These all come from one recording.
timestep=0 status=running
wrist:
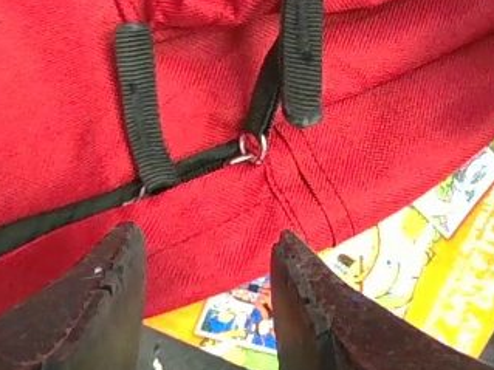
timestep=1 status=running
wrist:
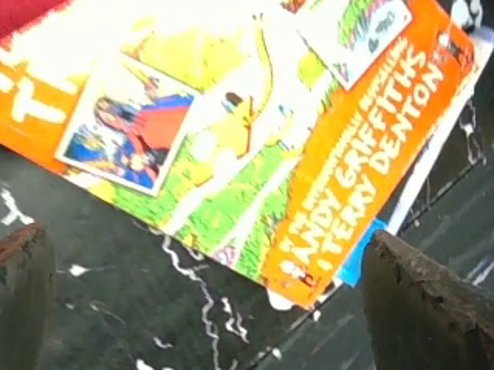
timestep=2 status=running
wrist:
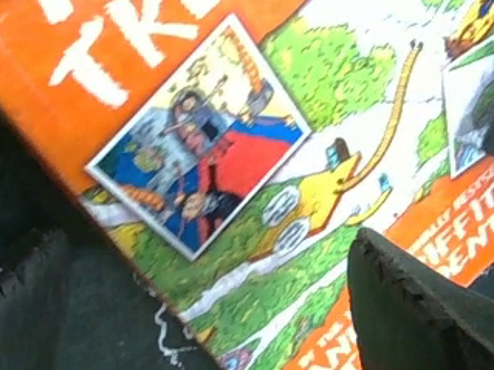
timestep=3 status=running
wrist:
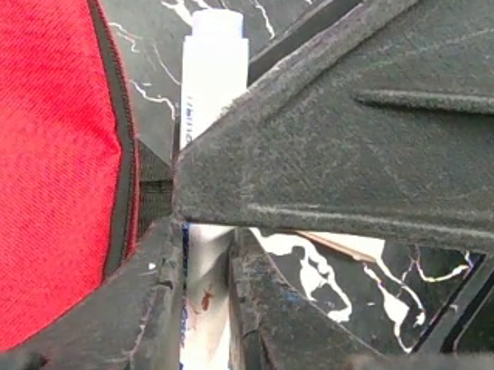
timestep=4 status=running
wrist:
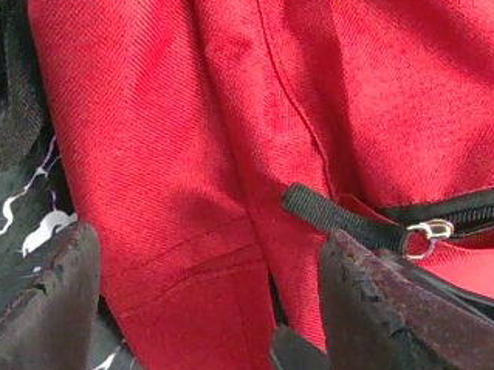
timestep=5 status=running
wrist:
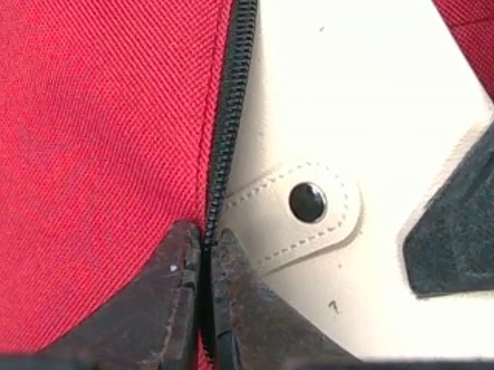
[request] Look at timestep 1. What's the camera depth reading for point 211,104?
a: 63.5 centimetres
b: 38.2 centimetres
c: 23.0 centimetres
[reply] c: 23.0 centimetres
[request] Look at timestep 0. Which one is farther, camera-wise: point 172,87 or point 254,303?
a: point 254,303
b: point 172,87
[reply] a: point 254,303
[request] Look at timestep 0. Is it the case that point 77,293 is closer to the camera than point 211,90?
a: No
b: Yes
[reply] b: Yes
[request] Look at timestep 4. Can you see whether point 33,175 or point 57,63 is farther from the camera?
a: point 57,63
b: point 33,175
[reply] b: point 33,175
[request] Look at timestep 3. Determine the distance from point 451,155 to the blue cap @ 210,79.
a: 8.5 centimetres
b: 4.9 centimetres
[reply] b: 4.9 centimetres
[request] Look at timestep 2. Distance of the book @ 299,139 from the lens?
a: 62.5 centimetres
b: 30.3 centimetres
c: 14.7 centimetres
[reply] c: 14.7 centimetres
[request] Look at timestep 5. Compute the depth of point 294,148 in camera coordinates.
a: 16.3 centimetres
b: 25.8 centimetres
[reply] a: 16.3 centimetres
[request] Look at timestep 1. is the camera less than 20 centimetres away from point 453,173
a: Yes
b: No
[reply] b: No
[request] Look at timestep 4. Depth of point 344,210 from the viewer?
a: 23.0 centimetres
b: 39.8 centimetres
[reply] a: 23.0 centimetres
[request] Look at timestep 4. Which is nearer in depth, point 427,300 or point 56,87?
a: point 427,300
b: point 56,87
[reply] a: point 427,300
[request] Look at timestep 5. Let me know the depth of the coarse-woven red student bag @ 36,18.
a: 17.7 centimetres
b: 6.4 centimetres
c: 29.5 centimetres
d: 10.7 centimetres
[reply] a: 17.7 centimetres
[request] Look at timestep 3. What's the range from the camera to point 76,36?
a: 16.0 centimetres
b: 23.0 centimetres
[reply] b: 23.0 centimetres
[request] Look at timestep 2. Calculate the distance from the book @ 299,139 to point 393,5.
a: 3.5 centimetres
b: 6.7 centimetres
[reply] a: 3.5 centimetres
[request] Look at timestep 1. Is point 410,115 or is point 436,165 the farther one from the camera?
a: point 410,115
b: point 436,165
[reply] b: point 436,165
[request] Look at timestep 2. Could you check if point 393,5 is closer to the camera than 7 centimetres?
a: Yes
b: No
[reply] b: No
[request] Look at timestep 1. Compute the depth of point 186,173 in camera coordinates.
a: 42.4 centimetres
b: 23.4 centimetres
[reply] b: 23.4 centimetres
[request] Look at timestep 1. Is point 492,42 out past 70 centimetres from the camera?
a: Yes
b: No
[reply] b: No
